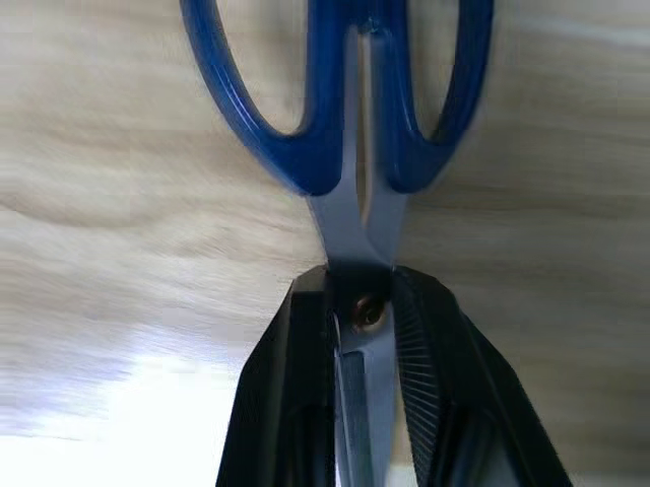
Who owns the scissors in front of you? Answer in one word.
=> Unknown
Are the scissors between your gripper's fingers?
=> Yes, the scissors are between my gripper's two fingers.
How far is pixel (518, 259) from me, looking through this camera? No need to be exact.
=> About 118 millimeters.
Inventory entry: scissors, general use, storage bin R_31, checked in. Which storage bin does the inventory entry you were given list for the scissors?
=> Storage bin R_31
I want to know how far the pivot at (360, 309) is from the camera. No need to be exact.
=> Estimated at 100 millimeters.
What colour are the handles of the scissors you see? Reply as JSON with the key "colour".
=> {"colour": "blue"}
